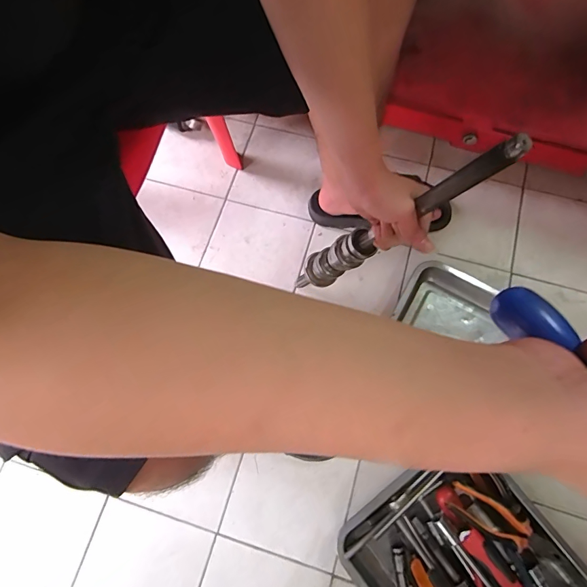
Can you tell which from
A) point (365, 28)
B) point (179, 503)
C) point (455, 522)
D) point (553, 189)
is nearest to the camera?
point (365, 28)

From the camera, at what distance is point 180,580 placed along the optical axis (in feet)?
2.107

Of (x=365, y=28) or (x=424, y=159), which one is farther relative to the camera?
(x=424, y=159)

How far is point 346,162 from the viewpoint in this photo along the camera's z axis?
1.382 ft

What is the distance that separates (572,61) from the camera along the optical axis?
73.0cm

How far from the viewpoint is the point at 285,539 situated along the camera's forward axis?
661 millimetres

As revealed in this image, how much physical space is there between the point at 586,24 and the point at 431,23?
280 mm

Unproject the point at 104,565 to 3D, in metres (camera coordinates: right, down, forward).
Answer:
(-0.306, 0.442, 0.645)

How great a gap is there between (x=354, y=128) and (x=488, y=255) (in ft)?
1.740

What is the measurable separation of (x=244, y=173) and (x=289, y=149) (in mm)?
119

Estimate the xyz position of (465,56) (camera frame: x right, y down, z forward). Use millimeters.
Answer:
(348, -480, 806)

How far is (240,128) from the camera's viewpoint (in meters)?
0.911

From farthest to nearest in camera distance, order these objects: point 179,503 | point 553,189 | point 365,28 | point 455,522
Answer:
1. point 553,189
2. point 179,503
3. point 455,522
4. point 365,28

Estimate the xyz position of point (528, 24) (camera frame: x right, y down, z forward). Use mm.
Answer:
(462, -527, 779)

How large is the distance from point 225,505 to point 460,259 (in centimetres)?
63.9

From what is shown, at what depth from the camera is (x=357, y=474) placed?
694 millimetres

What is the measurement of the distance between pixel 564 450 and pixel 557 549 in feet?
2.164

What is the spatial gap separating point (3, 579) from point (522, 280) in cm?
107.3

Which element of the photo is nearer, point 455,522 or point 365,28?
point 365,28

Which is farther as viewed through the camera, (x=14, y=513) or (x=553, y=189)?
(x=553, y=189)

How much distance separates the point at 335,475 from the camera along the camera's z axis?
0.682 metres

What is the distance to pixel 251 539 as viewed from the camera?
66.3 cm

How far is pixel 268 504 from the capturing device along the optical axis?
2.219 feet
